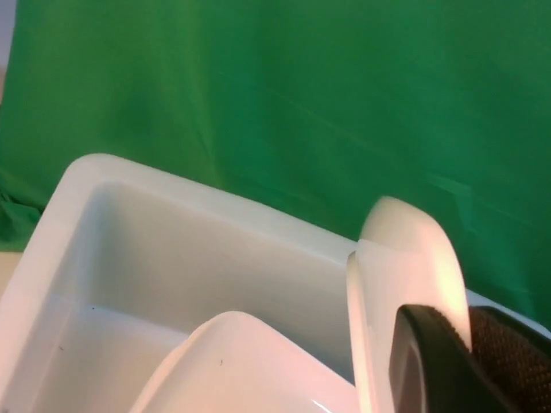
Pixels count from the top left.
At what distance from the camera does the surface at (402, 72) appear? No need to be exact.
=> 12in
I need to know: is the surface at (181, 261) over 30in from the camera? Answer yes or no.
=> No
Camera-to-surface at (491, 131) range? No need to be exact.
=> 13in
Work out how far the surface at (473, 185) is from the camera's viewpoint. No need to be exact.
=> 14in
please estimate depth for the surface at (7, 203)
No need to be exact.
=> 16in
